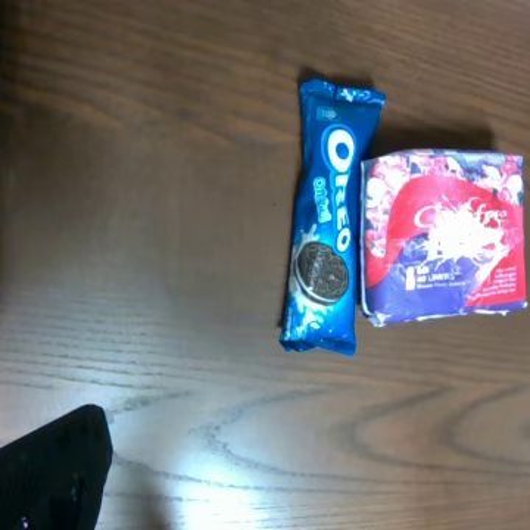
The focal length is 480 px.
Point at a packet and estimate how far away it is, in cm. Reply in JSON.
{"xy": [340, 109], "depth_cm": 33.9}
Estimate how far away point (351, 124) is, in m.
0.339
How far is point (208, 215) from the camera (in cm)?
34.1
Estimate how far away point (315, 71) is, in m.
0.356
